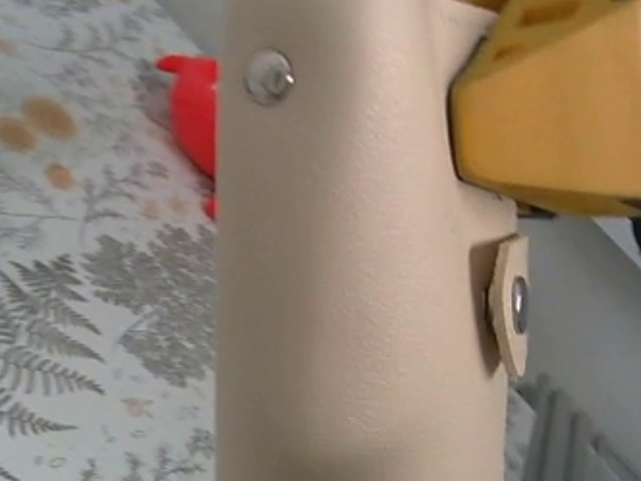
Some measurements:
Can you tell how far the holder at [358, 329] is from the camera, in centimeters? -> 10 cm
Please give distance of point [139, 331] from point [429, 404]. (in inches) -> 13 in
